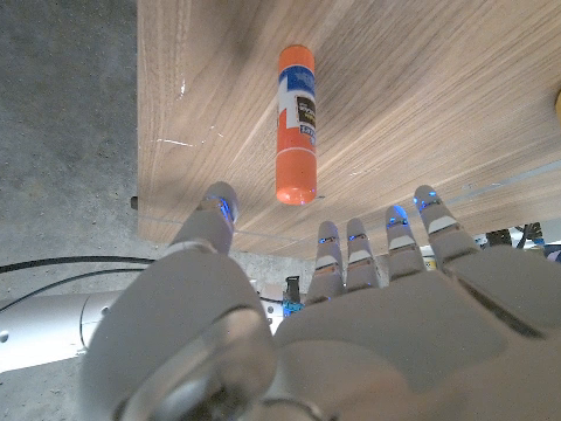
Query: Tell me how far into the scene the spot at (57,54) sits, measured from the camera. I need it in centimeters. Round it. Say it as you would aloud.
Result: Seventy-seven centimetres
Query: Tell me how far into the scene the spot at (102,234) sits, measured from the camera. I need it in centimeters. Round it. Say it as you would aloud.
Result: Seventy-one centimetres
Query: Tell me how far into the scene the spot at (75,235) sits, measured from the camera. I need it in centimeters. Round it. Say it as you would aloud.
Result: Sixty-eight centimetres
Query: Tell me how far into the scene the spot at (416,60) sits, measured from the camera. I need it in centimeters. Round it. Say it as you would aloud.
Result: Twenty centimetres
